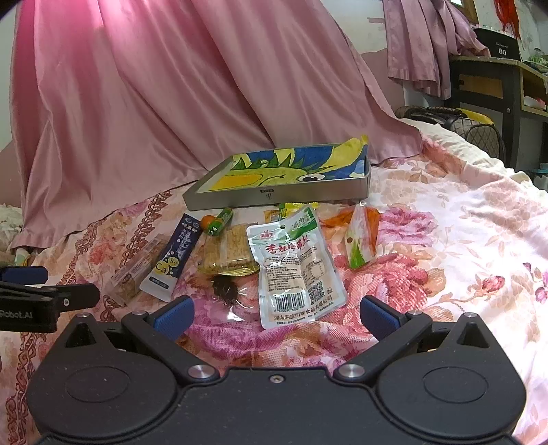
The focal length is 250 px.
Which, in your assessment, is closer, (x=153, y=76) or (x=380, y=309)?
(x=380, y=309)

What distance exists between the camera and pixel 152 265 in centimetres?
34.4

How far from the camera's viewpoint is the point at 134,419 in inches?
1.40

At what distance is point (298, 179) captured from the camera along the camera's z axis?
0.513m

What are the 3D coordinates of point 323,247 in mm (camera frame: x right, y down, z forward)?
(53, 13, 287)

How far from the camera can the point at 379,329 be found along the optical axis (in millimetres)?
102

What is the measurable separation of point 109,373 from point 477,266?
340 millimetres

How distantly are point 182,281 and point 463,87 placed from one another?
1053mm

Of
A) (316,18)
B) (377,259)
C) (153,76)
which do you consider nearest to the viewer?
(377,259)

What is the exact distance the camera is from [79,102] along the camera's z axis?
19.42 inches

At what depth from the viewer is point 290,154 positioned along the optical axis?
61.6cm

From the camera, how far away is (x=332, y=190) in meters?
0.390

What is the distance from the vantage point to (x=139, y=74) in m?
0.494

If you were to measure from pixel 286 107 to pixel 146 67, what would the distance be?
39.4 centimetres

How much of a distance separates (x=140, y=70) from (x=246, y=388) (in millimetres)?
726

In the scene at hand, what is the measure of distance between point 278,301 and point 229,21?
64.5cm

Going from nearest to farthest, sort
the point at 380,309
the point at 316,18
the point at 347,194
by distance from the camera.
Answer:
the point at 380,309 < the point at 347,194 < the point at 316,18

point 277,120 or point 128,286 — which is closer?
point 128,286

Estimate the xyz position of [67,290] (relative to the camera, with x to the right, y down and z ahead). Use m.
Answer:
(-0.146, 0.038, 0.133)

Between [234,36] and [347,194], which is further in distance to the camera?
[234,36]

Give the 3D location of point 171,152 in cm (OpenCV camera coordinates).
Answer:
(-31.0, -24.6, 68.3)

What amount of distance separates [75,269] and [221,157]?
0.480 metres

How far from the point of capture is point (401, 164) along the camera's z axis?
0.455 meters
